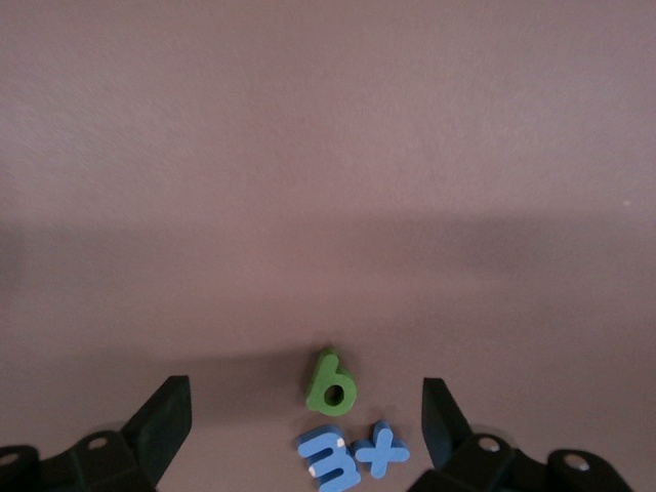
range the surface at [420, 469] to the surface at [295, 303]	4.8 inches
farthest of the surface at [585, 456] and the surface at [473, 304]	The surface at [473, 304]
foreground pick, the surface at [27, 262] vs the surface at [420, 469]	The surface at [27, 262]
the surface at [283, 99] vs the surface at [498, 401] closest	The surface at [283, 99]
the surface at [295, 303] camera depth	7.9 inches
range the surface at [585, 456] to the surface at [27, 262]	8.9 inches
